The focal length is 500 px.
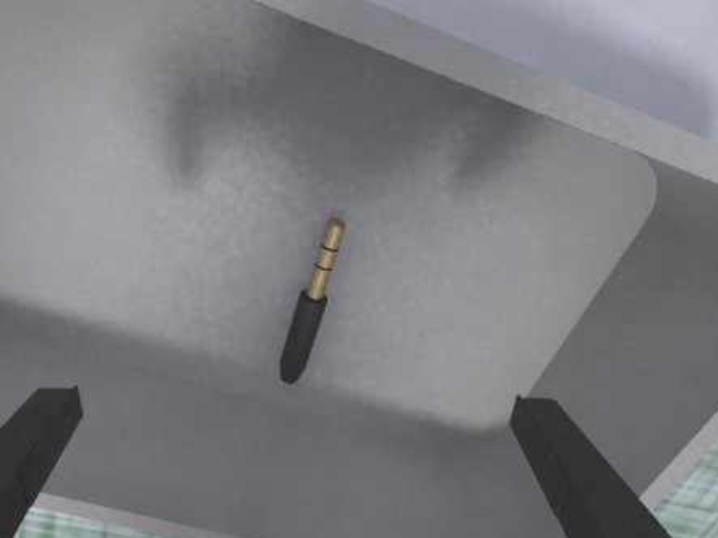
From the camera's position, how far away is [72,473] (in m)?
0.143

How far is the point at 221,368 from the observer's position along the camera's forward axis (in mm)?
196

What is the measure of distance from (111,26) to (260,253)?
83 millimetres

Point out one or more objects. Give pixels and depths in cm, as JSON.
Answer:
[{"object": "plug", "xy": [310, 307], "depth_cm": 17.5}, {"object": "bin", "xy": [195, 234], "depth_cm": 17.0}]

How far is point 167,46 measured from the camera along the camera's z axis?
0.472 ft

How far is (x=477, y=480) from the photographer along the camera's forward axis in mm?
212

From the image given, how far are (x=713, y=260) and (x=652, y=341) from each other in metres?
0.029

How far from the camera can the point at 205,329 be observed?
18.7 centimetres

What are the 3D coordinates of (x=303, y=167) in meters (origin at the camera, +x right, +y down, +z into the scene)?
(-0.019, -0.033, 0.164)

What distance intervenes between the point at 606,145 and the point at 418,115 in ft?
0.205

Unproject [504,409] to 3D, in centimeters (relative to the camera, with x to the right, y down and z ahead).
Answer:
(6.0, 5.9, 21.7)

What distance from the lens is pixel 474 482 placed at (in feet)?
0.693

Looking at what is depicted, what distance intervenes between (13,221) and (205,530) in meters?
0.120

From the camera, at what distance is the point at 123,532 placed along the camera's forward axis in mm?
237

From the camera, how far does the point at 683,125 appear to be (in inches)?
6.84
